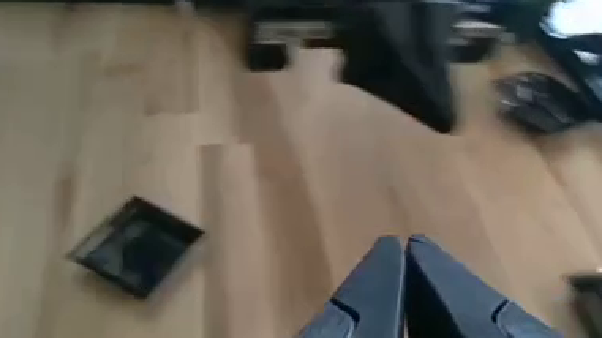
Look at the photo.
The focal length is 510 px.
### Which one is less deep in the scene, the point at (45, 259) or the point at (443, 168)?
the point at (45, 259)

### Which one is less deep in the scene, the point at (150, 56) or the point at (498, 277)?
the point at (498, 277)

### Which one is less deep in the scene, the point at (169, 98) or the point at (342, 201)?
the point at (342, 201)

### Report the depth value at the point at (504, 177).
0.446m

